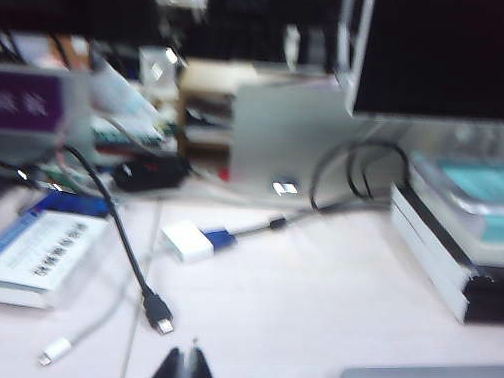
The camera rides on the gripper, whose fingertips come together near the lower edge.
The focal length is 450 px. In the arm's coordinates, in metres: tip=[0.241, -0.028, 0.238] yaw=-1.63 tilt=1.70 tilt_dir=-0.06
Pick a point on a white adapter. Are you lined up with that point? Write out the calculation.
White adapter: pixel (188, 241)
Spot straight below the gripper: below the picture
Offset right in the picture ≈ -0.032 m
Offset up in the picture ≈ 0.390 m
Picture right, in the arm's axes = (cos(yaw), sin(yaw)) = (cos(-1.63), sin(-1.63)) = (-0.059, -0.998)
Picture up, in the arm's axes = (-sin(yaw), cos(yaw)) = (0.998, -0.059)
Move = offset right × picture right + offset up × picture up = -0.032 × (-0.059, -0.998) + 0.390 × (0.998, -0.059) = (0.391, 0.009) m
Target = tip + move = (0.241, -0.028) + (0.391, 0.009) = (0.632, -0.019) m
Length of the move = √(0.391² + 0.009²) = 0.391 m
Lined up (within 0.02 m)? 0.391 ≥ 0.02, so no
